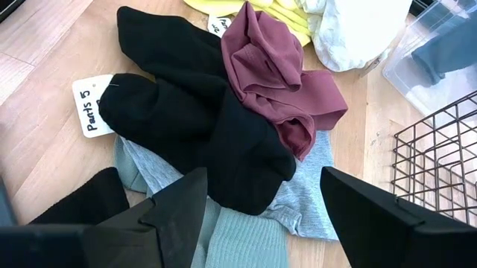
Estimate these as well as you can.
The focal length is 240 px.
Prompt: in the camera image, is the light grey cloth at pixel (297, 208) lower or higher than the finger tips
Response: Lower

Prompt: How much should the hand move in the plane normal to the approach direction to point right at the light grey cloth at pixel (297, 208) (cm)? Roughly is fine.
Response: Right 5 cm; down 10 cm

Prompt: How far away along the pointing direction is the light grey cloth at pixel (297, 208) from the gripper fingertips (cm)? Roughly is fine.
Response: 11 cm

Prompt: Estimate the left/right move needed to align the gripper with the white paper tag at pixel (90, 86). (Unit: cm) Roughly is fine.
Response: Left 14 cm

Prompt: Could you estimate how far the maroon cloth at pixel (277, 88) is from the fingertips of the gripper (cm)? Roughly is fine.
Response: 13 cm

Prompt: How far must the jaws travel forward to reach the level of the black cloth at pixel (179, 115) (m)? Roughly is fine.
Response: 0.07 m

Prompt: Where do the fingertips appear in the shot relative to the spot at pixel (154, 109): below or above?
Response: Below

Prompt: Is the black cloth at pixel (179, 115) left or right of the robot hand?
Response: Left

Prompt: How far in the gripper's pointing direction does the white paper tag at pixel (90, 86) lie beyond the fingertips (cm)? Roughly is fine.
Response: 11 cm

